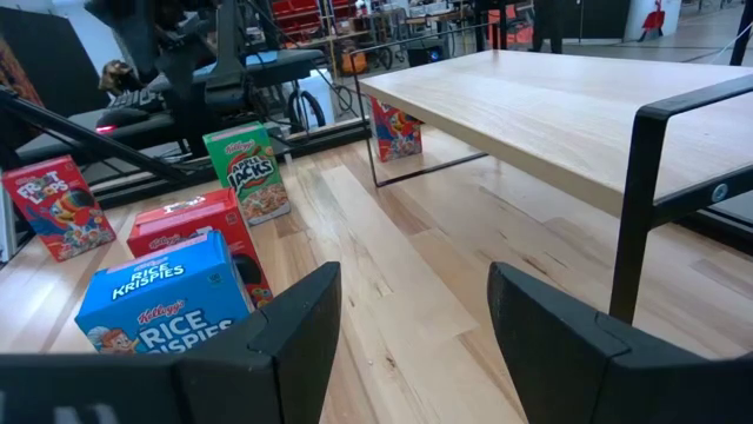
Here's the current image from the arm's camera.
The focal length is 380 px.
[INFO] longest extent of the green cereal box at 239,146 (m): 0.12
[INFO] the green cereal box at 239,146 depth value (m): 0.46
[INFO] the blue box at 162,300 depth estimate (m): 0.20
[INFO] the green cereal box at 239,146 span across (m): 0.07
[INFO] distance camera to the red cereal box at 395,127 (m): 0.61
